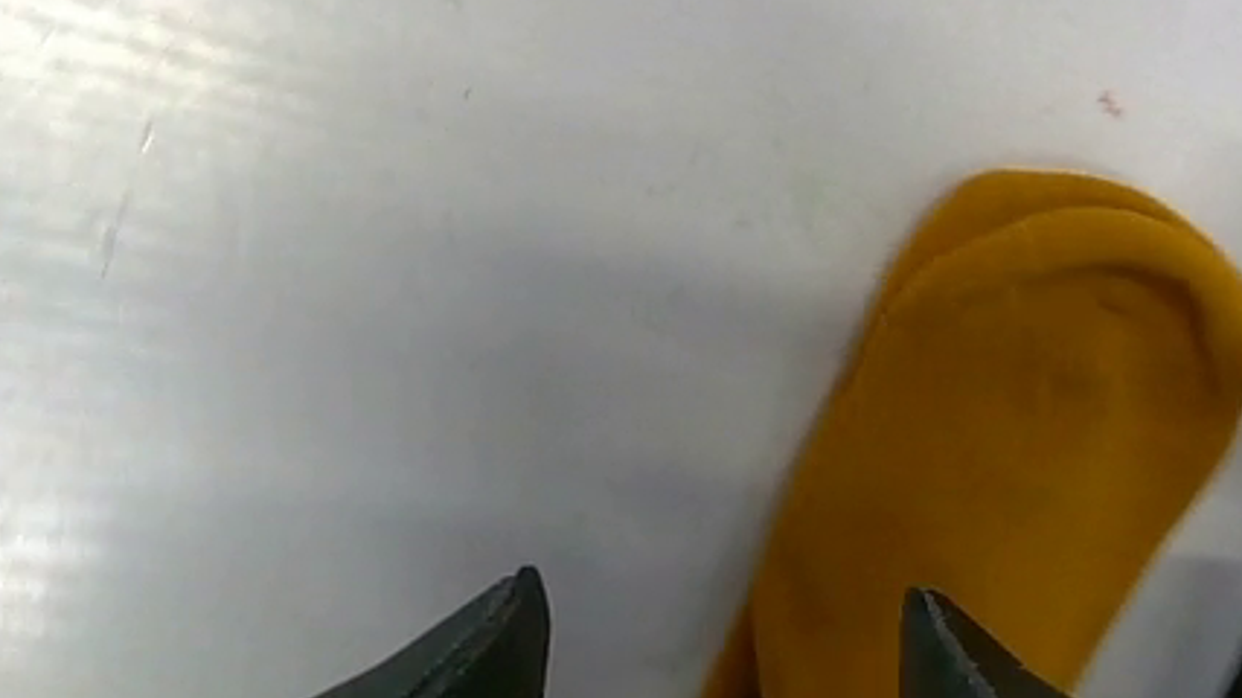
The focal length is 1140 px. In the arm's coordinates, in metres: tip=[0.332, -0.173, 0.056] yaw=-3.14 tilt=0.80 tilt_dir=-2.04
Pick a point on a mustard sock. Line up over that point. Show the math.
Mustard sock: pixel (1034, 408)
Where the gripper would land: (609, 527)
Offset right in the picture ≈ 0.080 m
Offset up in the picture ≈ 0.018 m
Picture right, in the arm's axes = (cos(yaw), sin(yaw)) = (cos(-3.14), sin(-3.14)) = (-1.000, -0.002)
Picture up, in the arm's axes = (-sin(yaw), cos(yaw)) = (0.002, -1.000)
Move = offset right * picture right + offset up * picture up = 0.080 * (-1.000, -0.002) + 0.018 * (0.002, -1.000) = (-0.080, -0.018) m
Goal = tip + move = (0.332, -0.173) + (-0.080, -0.018) = (0.252, -0.191) m
Distance to move = sqrt((-0.080)^2 + (-0.018)^2) = 0.082 m
Already lined up (within 0.02 m)? 0.082 >= 0.02, so no
